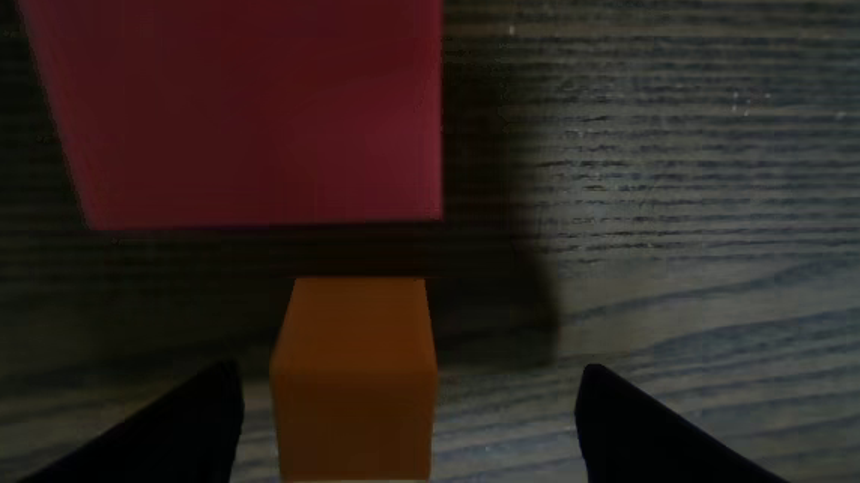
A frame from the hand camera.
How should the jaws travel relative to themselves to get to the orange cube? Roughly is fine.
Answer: I'd say 1 centimetre left, 2 centimetres up and 2 centimetres back.
